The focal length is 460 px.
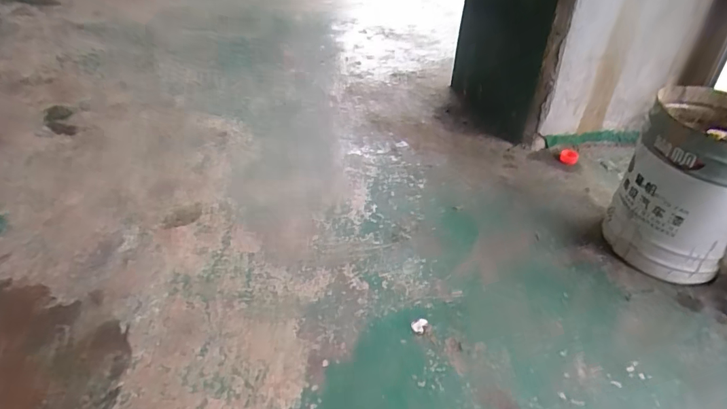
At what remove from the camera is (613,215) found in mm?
1013

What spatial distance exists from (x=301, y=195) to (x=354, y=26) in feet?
4.752

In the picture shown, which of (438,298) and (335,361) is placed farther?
(438,298)

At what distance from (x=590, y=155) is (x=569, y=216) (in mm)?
333

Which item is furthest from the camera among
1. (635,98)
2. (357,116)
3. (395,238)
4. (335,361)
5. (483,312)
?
(357,116)

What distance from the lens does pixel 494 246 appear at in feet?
3.339

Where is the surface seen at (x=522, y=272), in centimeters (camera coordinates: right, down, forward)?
(33.4, 14.2, 95.9)

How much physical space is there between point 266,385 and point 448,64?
1.556 metres

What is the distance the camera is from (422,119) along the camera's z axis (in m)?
1.536

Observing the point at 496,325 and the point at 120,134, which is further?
the point at 120,134

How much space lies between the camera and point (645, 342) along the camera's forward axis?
2.701 feet

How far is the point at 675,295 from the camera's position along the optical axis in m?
0.912

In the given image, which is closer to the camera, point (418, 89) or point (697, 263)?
point (697, 263)

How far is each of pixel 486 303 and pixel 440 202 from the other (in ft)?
1.062

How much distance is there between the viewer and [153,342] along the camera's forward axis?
0.839 meters

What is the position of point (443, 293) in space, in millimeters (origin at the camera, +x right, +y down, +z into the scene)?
(158, 174, 909)

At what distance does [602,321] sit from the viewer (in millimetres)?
860

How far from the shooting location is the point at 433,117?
5.204 feet

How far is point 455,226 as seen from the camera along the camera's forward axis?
1.072 m

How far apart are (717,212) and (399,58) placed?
4.671ft

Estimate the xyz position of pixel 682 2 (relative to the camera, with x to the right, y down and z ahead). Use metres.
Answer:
(0.846, -0.535, 1.160)

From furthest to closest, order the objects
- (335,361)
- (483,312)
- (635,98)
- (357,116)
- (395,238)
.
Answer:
(357,116)
(635,98)
(395,238)
(483,312)
(335,361)

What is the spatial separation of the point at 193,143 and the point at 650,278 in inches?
48.11
